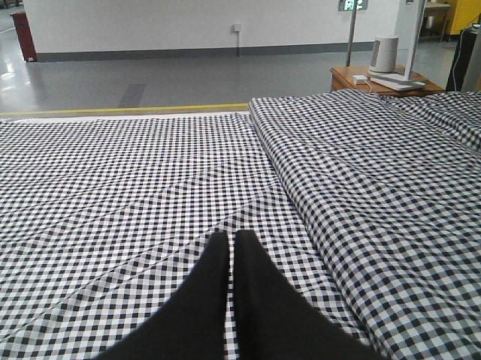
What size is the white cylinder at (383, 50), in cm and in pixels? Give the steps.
Physical span ~ 18.3 cm
Opposite edges: (381, 72), (386, 35)
Span in the image = sqrt((386 - 381)**2 + (72 - 35)**2) = 37 px
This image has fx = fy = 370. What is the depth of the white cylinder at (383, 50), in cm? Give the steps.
Depth = focal length * physical span / span in the image = 370 * 18.3 / 37 = 183.0 cm
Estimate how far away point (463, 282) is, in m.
0.57
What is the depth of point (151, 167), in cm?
111.2
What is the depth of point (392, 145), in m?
1.00
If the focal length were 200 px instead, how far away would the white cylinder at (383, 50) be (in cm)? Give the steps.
Depth = focal length * physical span / span in the image = 200 * 18.3 / 37 = 98.9 cm
